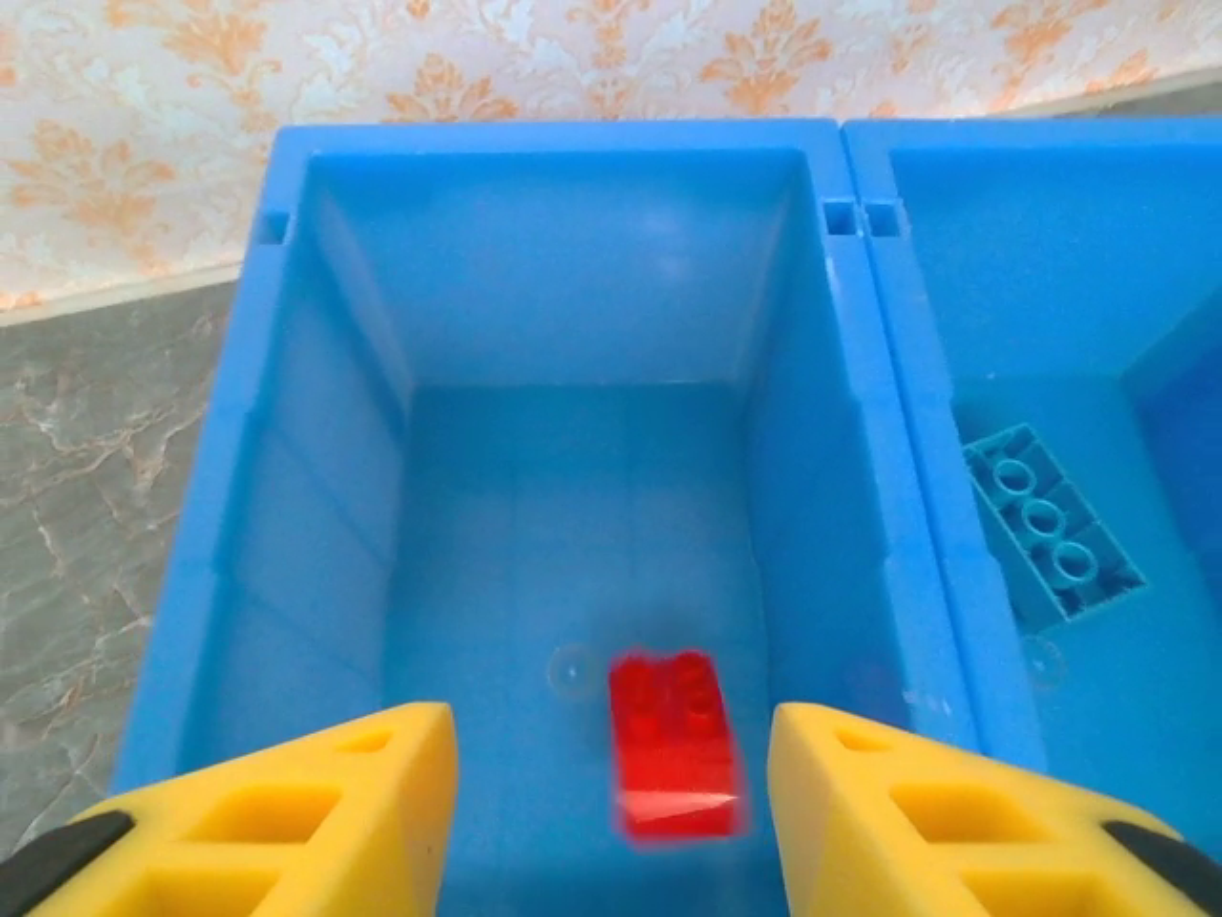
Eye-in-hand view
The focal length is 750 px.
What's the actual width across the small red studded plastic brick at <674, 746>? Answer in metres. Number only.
0.034
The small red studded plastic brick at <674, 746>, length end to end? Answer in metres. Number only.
0.053
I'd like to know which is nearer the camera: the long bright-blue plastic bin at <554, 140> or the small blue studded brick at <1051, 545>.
long bright-blue plastic bin
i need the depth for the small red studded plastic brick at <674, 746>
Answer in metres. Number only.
0.208
